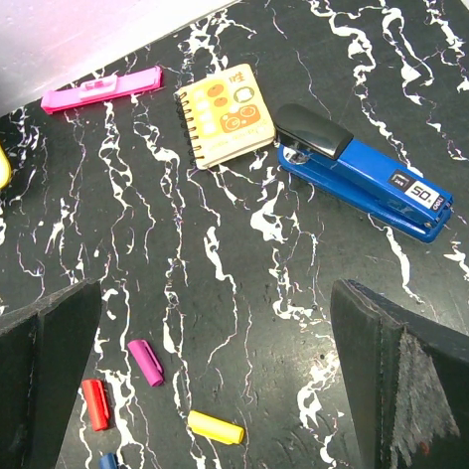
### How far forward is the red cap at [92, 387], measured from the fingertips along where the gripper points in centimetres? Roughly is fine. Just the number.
3

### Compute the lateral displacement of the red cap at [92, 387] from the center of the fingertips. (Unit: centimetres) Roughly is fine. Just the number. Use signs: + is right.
-11

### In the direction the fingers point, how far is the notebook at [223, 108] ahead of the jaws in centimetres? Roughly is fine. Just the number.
27

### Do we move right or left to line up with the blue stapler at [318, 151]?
right

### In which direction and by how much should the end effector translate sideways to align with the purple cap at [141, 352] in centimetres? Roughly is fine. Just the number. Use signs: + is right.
-7

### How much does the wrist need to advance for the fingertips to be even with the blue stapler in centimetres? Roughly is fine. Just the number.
15

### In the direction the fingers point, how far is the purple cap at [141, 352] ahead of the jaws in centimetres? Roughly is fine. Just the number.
5

